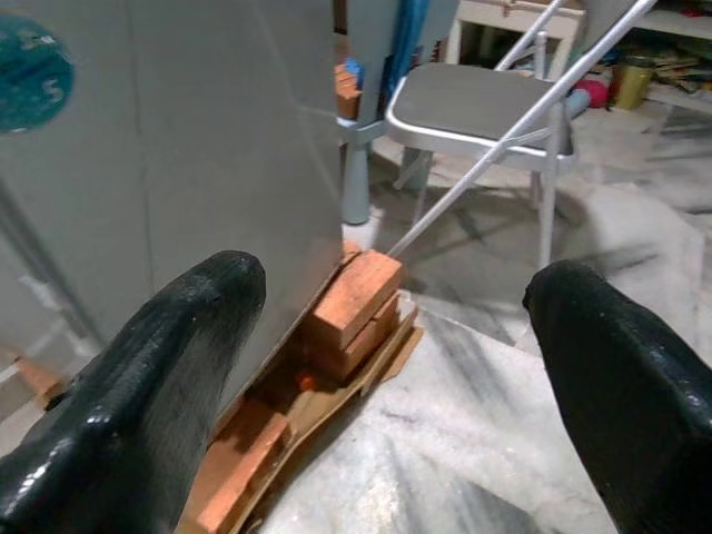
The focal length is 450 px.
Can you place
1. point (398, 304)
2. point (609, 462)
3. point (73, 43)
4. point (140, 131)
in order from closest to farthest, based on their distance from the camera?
1. point (609, 462)
2. point (73, 43)
3. point (140, 131)
4. point (398, 304)

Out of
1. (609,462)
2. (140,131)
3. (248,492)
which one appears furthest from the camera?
(248,492)

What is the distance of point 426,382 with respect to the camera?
87.2cm

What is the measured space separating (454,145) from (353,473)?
1.964ft

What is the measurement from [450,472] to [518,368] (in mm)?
253

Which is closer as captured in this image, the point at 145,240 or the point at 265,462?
the point at 145,240

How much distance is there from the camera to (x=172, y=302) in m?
0.071

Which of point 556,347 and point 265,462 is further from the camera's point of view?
point 265,462

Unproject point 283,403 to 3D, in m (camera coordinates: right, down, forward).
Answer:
(-0.134, 0.260, 0.824)

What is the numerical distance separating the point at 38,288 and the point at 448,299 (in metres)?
0.801

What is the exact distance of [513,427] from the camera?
80.6cm

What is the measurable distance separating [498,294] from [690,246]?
528 millimetres

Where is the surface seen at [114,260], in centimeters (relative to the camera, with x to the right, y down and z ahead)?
(-20.3, 0.0, 37.8)

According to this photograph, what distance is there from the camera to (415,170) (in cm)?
125.4

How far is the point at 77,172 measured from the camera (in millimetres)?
325

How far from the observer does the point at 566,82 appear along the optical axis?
68.7 cm

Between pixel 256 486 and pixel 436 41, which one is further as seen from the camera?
pixel 436 41

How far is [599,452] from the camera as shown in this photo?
77 millimetres

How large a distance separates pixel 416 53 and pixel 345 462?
855 mm

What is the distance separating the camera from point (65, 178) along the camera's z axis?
0.318m

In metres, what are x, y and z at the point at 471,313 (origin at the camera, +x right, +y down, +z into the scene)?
(0.250, 0.113, 0.983)

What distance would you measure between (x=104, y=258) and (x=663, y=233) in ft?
4.174

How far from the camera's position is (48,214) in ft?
1.040
